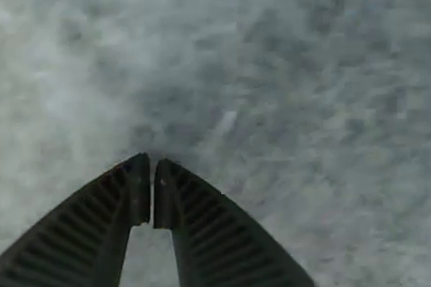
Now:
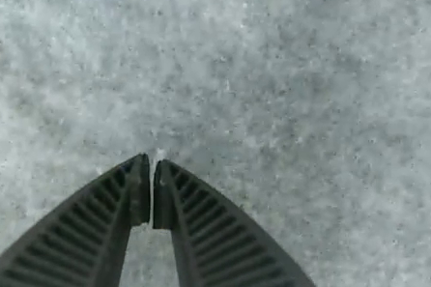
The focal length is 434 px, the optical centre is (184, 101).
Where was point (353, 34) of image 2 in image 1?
out of view
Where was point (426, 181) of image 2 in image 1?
out of view
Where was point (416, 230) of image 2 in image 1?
out of view
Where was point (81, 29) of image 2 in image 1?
out of view
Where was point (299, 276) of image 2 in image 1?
on the gripper
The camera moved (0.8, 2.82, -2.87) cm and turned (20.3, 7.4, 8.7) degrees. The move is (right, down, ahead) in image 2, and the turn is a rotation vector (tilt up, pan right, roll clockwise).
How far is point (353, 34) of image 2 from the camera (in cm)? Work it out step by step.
In image 1: out of view, so can't triangulate
Depth by eye ≈ 15.7 cm
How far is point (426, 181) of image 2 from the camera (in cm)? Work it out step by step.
In image 1: out of view, so can't triangulate
Depth by eye ≈ 15.8 cm
